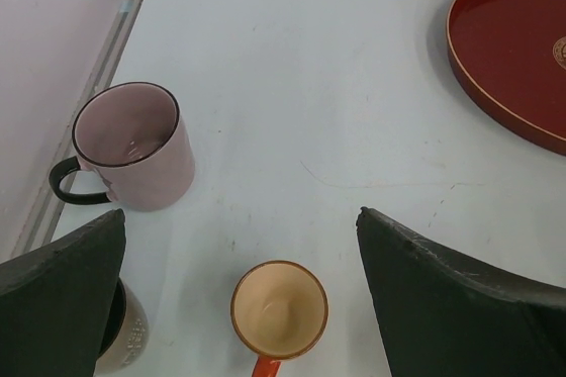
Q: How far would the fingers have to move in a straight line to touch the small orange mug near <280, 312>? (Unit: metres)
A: 0.182 m
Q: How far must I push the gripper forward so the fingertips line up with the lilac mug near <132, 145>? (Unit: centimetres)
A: 18.9 cm
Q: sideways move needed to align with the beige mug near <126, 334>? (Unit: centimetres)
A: 7.2 cm left
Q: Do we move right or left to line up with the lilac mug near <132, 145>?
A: left
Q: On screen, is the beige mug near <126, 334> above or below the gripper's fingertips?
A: below
